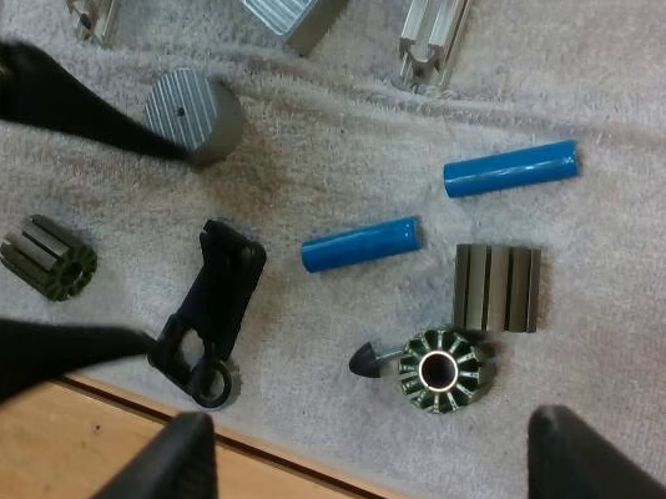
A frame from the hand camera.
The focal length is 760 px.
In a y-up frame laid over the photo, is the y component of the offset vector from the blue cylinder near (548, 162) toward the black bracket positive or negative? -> negative
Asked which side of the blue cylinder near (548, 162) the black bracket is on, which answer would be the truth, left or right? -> left
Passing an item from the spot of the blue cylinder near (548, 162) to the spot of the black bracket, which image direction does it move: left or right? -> left
